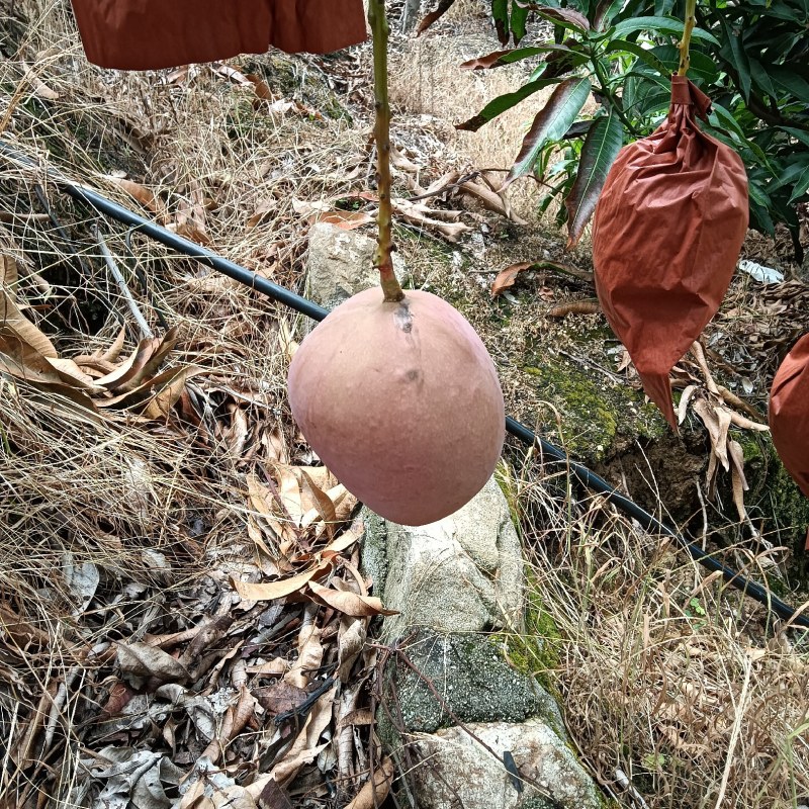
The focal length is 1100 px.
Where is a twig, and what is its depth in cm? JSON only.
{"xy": [122, 286], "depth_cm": 137.8}
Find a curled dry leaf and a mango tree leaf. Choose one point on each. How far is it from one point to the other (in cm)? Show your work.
Curled dry leaf: pixel (281, 585), depth ≈ 115.2 cm
Mango tree leaf: pixel (593, 172), depth ≈ 105.0 cm
Difference in the image plane ≈ 51.2 cm
Depth difference = 115.2 - 105.0 = 10.2 cm
Straight-line distance = √(difference in the image plane² + depth difference²) = √(51.2² + 10.2²) = 52.2 cm
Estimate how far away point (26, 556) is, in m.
1.110
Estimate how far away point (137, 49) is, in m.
0.529
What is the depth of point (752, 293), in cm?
163.4
